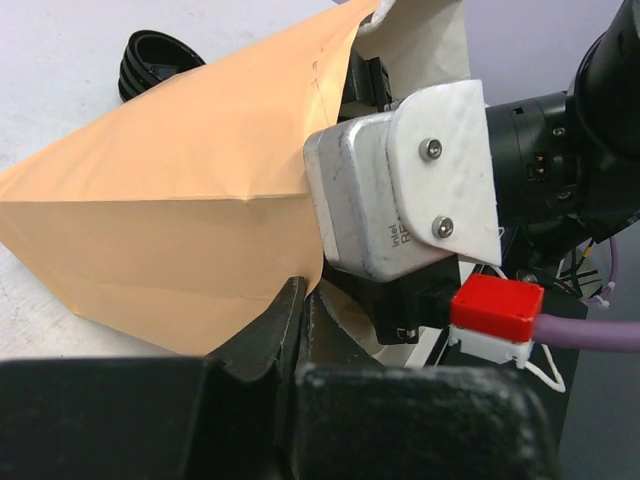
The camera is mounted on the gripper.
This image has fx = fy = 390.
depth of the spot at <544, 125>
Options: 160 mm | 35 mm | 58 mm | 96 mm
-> 160 mm
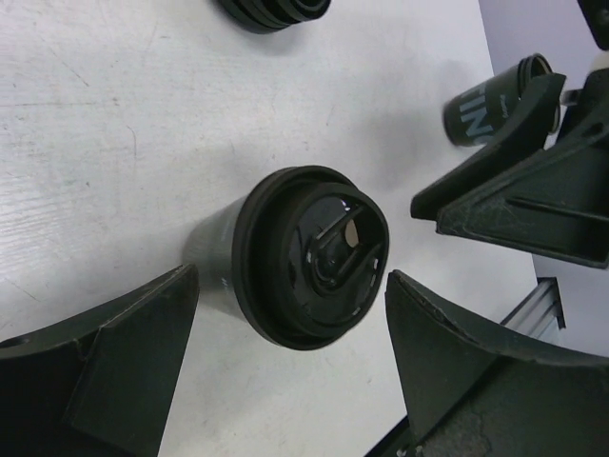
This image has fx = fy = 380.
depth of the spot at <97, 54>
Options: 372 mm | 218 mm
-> 218 mm
